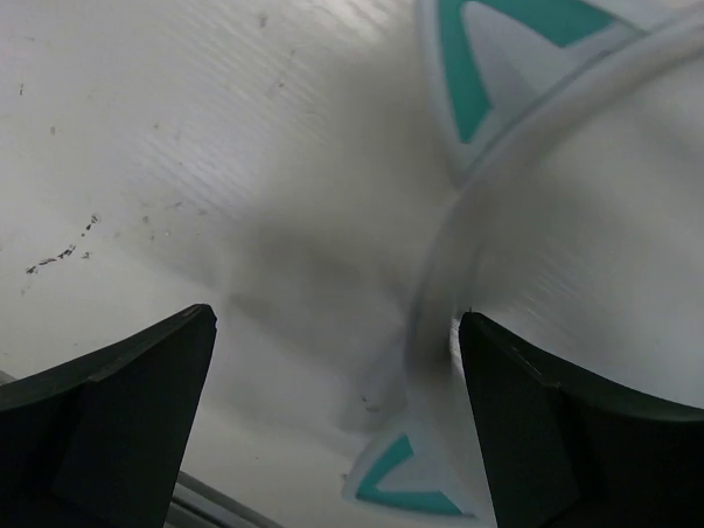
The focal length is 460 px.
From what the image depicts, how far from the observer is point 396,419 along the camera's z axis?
17.8cm

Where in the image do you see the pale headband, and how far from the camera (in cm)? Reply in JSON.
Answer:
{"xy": [446, 263], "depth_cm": 15.1}

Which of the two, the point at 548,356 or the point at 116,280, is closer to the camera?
the point at 548,356

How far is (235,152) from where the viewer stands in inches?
5.67

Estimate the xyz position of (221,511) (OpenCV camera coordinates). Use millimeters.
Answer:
(-60, 114, 209)

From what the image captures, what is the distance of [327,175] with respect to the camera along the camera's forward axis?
14.4cm

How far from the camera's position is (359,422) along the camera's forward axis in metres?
0.180

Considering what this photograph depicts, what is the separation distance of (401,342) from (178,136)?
102mm

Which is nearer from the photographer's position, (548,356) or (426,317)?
(548,356)

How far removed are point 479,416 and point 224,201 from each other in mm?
102

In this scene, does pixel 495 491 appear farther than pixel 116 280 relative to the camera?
No

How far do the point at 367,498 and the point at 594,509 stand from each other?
0.144 m

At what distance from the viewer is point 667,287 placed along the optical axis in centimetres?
14.7

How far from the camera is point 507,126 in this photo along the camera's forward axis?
0.438ft

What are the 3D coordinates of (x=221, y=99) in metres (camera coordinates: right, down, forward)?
(-0.040, -0.050, 0.138)

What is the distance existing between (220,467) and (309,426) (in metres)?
0.048

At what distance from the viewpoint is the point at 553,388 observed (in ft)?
0.276

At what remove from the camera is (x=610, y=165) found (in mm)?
135
